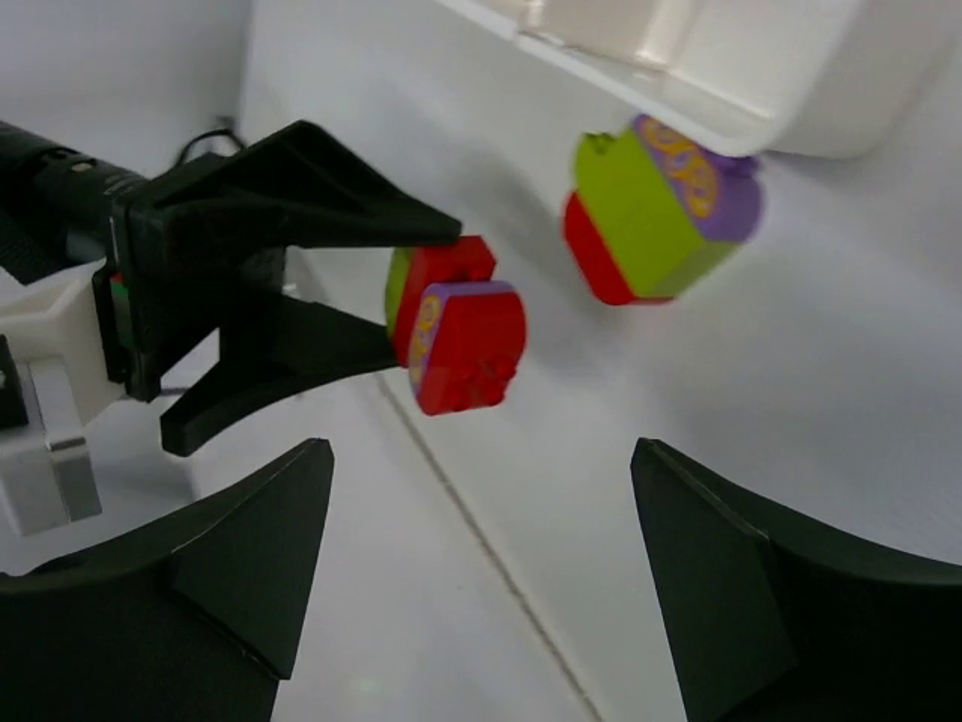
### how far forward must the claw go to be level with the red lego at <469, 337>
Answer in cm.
Close to 7.7 cm.

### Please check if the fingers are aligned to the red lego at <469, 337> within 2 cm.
Nope

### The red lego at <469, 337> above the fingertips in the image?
Yep.

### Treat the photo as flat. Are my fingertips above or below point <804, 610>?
In the photo, the fingertips are above point <804, 610>.

